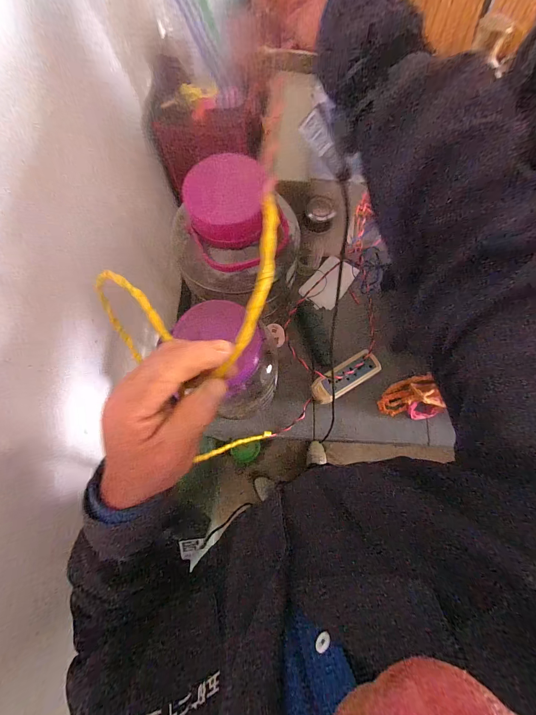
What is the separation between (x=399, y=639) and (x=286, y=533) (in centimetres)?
13.0

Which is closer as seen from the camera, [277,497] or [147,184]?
[277,497]

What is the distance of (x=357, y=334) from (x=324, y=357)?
0.11 meters

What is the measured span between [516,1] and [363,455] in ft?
2.29

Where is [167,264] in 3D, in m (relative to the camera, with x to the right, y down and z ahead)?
(-0.218, -0.202, 0.626)

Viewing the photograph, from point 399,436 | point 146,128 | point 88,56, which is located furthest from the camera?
point 399,436

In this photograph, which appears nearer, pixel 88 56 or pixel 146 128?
pixel 88 56

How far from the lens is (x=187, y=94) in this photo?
51.7 centimetres

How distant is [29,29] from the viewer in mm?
302

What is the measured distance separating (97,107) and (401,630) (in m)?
0.72

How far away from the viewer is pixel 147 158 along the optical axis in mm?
528

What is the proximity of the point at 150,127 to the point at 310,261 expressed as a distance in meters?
0.43

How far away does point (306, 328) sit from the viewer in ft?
2.35

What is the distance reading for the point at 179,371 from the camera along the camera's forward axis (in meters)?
0.17

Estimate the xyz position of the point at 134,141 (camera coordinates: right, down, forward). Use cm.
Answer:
(-22.8, -36.9, 49.1)

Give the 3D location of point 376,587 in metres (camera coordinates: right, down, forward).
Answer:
(0.107, 0.227, 0.283)

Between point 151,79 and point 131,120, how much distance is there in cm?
12.3

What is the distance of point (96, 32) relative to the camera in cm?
39.0

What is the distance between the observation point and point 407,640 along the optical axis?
0.835ft

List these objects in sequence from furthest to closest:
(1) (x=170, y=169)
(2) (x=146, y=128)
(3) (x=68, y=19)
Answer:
(1) (x=170, y=169) → (2) (x=146, y=128) → (3) (x=68, y=19)

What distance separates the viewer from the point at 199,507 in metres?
0.55

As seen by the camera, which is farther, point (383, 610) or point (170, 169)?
point (170, 169)

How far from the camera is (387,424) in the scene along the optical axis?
67.4 cm
